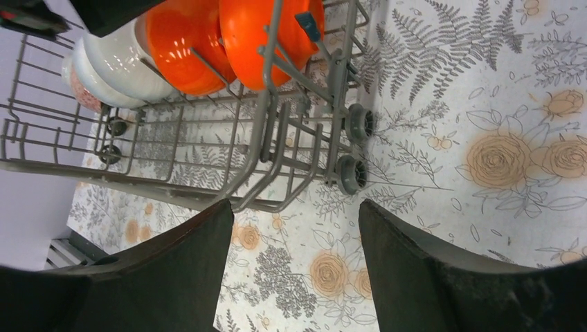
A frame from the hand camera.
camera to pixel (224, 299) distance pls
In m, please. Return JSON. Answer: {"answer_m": 0.350}
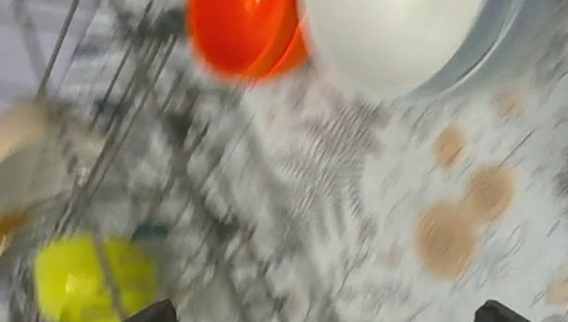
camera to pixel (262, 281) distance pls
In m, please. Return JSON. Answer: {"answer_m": 0.501}
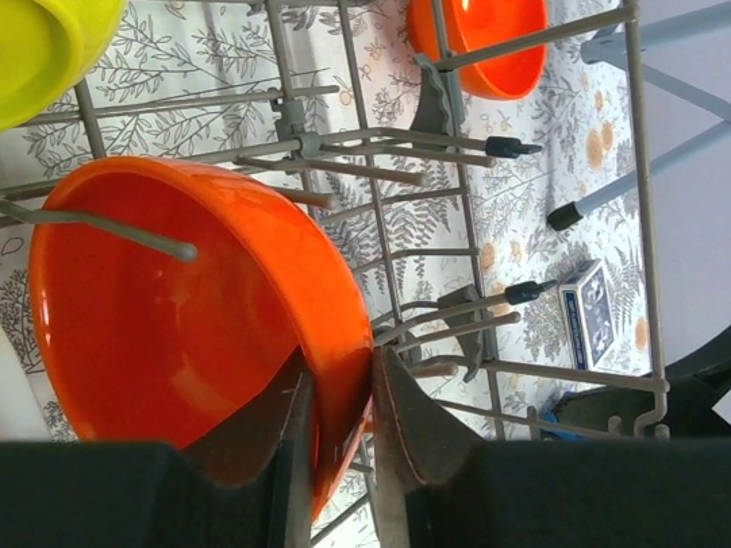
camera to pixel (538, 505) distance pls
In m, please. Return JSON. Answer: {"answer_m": 0.032}
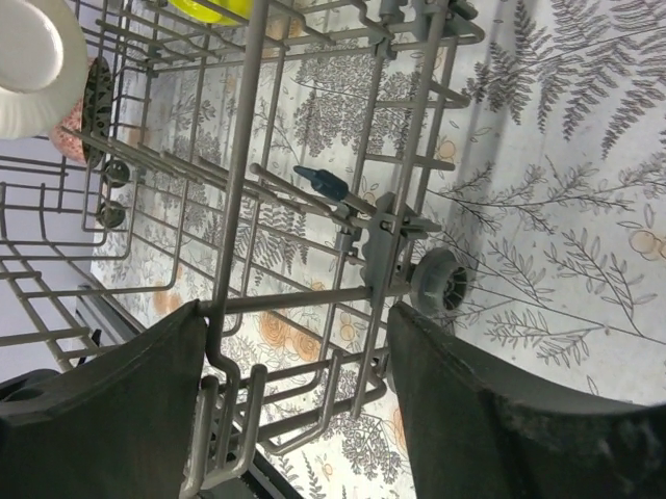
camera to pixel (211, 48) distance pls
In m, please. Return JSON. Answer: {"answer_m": 0.438}
